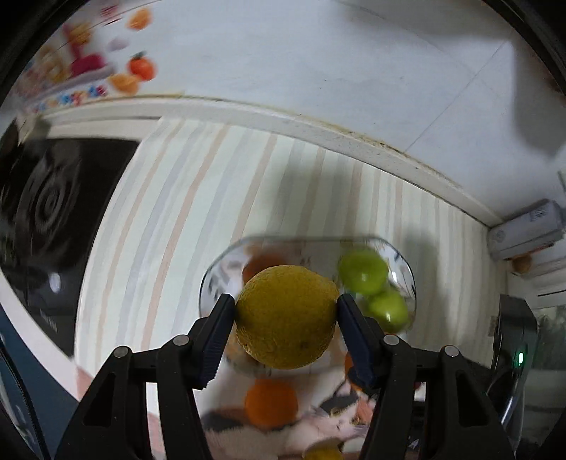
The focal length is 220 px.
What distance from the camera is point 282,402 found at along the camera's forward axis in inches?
7.49

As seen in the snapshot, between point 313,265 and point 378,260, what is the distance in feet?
0.262

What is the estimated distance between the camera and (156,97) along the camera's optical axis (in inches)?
10.57

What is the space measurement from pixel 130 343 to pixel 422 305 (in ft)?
1.432

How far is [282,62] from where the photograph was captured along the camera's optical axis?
0.650 feet

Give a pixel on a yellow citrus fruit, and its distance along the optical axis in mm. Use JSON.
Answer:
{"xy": [287, 317], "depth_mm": 94}

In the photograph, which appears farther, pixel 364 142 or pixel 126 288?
pixel 364 142

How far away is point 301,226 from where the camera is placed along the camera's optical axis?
287 mm

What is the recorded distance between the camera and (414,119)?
0.222 m

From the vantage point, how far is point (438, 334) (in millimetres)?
273

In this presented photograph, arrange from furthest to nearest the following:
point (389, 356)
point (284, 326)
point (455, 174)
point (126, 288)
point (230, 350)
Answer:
point (455, 174), point (126, 288), point (230, 350), point (284, 326), point (389, 356)

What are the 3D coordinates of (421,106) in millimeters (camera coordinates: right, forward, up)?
(174, 195, 171)

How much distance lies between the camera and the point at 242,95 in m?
0.263

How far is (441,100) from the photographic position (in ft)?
0.563

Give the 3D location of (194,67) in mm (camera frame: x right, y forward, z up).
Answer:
(-127, 212, 244)

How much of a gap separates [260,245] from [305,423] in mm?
253

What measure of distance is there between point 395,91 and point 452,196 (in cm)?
24.6

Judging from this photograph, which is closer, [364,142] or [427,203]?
[364,142]
